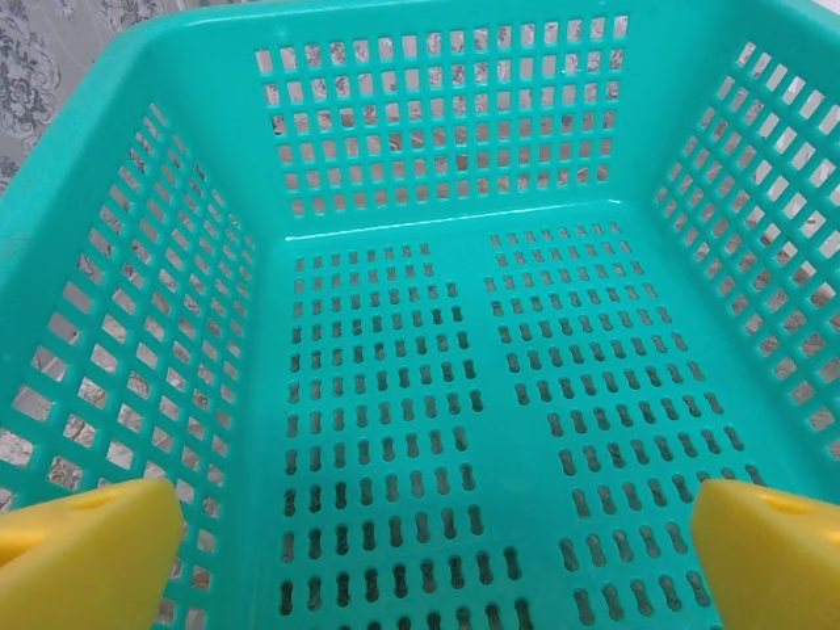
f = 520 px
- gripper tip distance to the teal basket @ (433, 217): 24.4 centimeters
